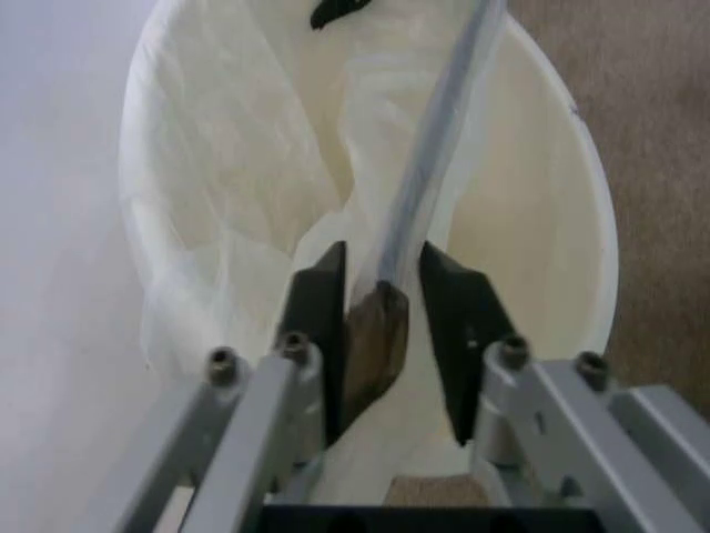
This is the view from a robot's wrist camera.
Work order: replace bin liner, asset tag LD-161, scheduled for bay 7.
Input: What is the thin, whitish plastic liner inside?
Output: The round white bin.
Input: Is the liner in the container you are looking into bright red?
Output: No, it's whitish and translucent.
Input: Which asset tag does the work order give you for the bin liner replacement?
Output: LD-161
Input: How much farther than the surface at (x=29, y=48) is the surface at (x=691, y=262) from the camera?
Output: Roughly 8.9 cm
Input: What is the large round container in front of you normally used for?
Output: It is normally used for collecting rubbish.
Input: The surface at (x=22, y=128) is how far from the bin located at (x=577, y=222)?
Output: Roughly 44.7 cm
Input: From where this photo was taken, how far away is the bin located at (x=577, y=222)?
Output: Roughly 22.1 cm
